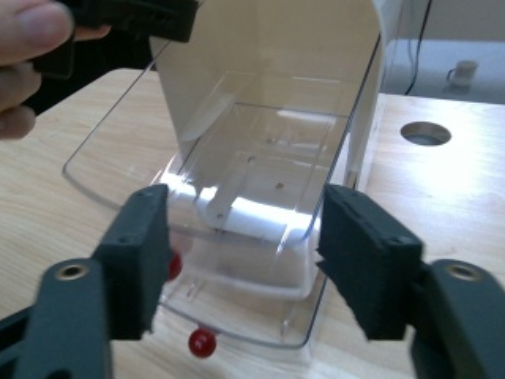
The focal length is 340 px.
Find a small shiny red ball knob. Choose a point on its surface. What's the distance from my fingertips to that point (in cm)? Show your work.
Where the fingertips would meet: at (244, 209), depth ≈ 11.2 cm
Small shiny red ball knob: at (202, 343), depth ≈ 21.3 cm
Ahead = object depth - fingertip depth = 21.3 - 11.2 = 10.1 cm
Right of the fingertips ≈ -1.8 cm
Down from the fingertips ≈ 8.9 cm
Total distance = √(ahead² + right² + down²) = √(10.1² + (-1.8)² + 8.9²) = 13.6 cm
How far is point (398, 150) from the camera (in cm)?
36.8
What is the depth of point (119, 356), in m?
0.241
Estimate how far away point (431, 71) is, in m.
1.821
